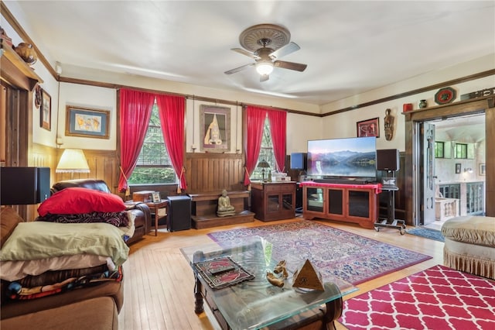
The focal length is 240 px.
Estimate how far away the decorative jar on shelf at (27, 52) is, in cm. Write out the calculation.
Opposite edges: (19, 43), (36, 62)
Actual size ~ 20.9 cm
Size in the image = sqrt((36 - 19)**2 + (62 - 43)**2) = 25 px
Depth = focal length * actual size / size in the image = 240 * 20.9 / 25 = 200.6 cm
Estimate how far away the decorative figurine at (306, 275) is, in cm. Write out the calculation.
Opposite edges: (292, 285), (323, 285)
Actual size ~ 20.7 cm
Size in the image = 323 - 292 = 31 px
Depth = focal length * actual size / size in the image = 240 * 20.7 / 31 = 160.3 cm
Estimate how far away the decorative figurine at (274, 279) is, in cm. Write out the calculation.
Opposite edges: (265, 275), (284, 285)
Actual size ~ 14.3 cm
Size in the image = sqrt((284 - 265)**2 + (285 - 275)**2) = 21 px
Depth = focal length * actual size / size in the image = 240 * 14.3 / 21 = 163.4 cm
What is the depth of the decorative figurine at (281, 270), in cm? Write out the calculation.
Opposite edges: (283, 259), (283, 278)
Actual size ~ 13.8 cm
Size in the image = 278 - 259 = 19 px
Depth = focal length * actual size / size in the image = 240 * 13.8 / 19 = 174.3 cm
